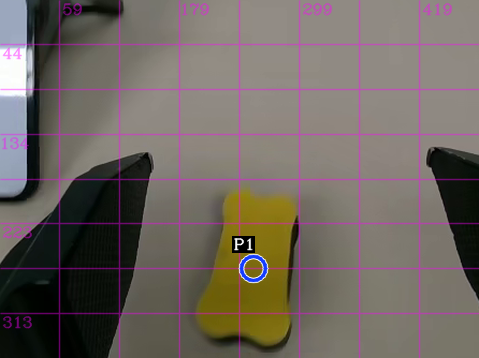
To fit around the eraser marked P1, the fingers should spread three centimetres.
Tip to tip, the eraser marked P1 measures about six centimetres.
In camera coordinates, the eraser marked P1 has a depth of eighteen centimetres.
